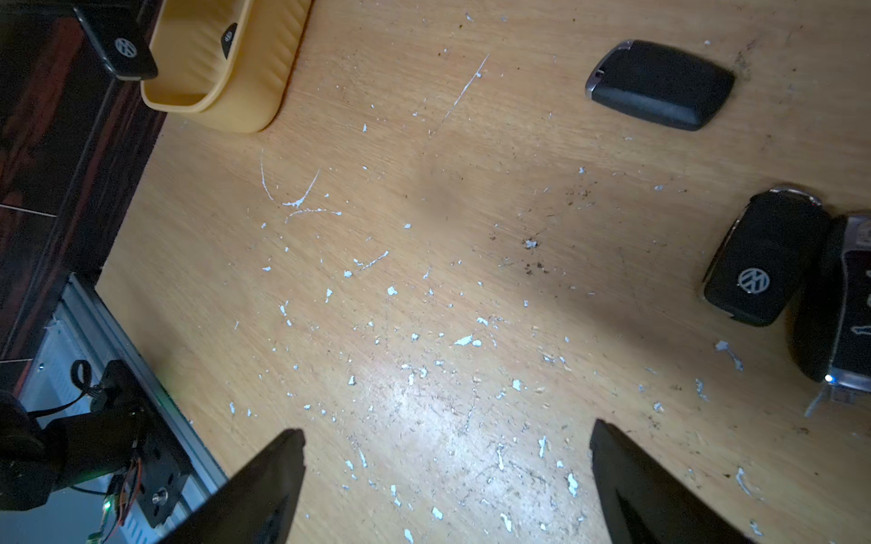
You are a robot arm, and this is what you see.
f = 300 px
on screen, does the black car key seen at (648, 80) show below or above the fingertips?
above
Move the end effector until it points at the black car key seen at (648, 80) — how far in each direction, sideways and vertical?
right: 12.5 cm, up: 10.1 cm
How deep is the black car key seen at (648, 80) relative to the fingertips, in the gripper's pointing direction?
15.3 cm
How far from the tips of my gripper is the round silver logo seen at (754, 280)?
17.4 cm
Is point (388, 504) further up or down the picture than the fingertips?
down
